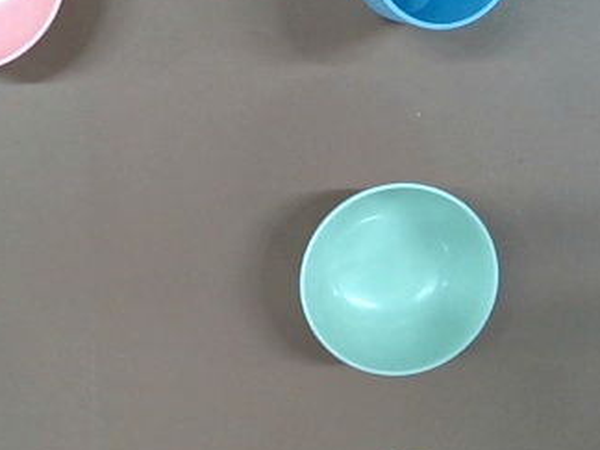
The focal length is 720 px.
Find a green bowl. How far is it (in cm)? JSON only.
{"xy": [399, 265], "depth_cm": 53.7}
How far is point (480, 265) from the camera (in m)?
0.50
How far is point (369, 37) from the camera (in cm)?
50.9
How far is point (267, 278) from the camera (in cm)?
54.2
